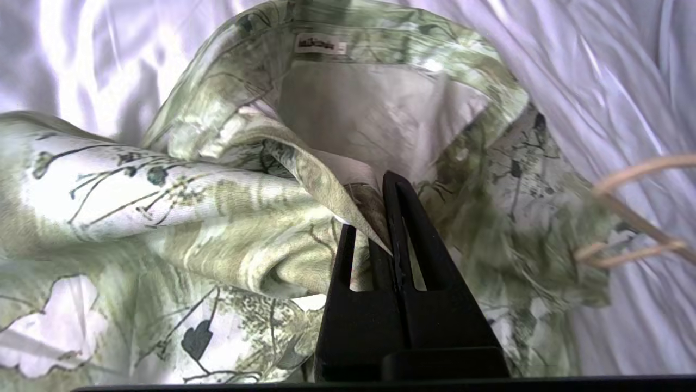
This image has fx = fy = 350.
* **Distance (the spot at pixel x=687, y=275, the small label at x=319, y=43) (cm):** 49.9
* **dist the spot at pixel x=684, y=330 to the spot at pixel x=336, y=50 (cm):** 48.0
* **estimated depth of the spot at pixel x=565, y=295 (cm):** 32.6
* **greater camera distance (the spot at pixel x=637, y=181, the small label at x=319, y=43):** spot at pixel x=637, y=181
* **depth to the spot at pixel x=108, y=117 (cm):** 23.6
